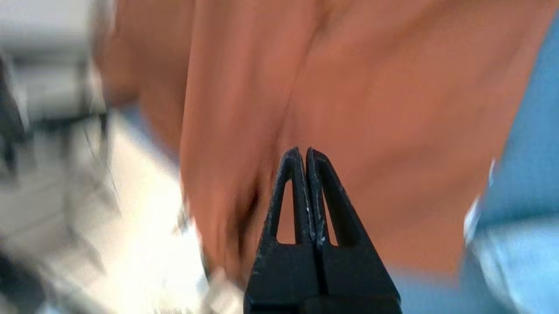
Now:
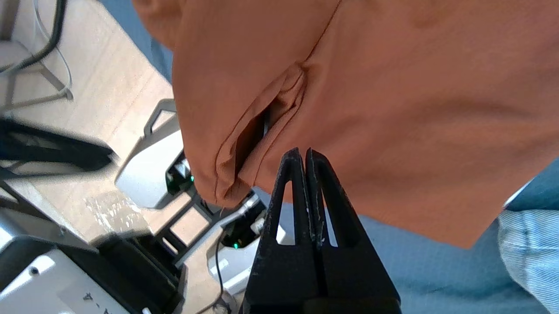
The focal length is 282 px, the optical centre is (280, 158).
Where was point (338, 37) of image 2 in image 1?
[293, 135]
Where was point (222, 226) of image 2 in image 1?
hidden
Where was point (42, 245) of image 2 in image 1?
out of view
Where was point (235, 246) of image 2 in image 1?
out of view
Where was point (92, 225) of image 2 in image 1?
out of view
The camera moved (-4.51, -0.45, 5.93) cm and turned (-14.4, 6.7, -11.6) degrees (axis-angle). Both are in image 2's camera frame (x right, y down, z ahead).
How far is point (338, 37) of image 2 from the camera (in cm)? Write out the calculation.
In image 1: (293, 135)
Lens distortion: small
Corrected for the turn = (293, 135) rotated by (14.4, -6.7, 11.6) degrees = (272, 61)
Disparity in x = 272 − 338 = -66 px
Pixels from centre = 272 − 280 = -8 px
Depth = (focal length × move right − pixels from centre × move ahead) / disparity = (282 × (-4.51) − (-8) × 5.93) / (-66) = (-1271.82 − (-47.44)) / (-66) = -1224.38 / (-66) = 18.6 cm
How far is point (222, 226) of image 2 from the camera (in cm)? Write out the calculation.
In image 1: hidden, so can't triangulate
Depth ≈ 78.2 cm
